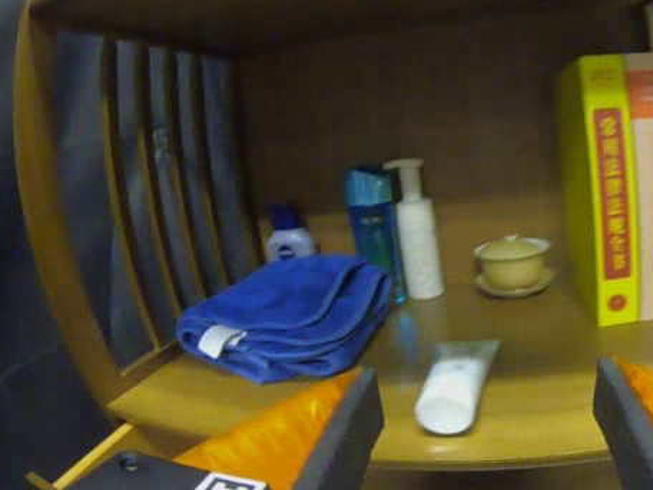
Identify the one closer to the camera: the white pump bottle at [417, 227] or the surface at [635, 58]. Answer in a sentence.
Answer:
I'd say the surface at [635, 58].
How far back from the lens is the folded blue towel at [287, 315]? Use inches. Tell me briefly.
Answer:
16.3 inches.
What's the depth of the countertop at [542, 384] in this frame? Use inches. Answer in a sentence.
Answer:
I'd estimate 12.2 inches.
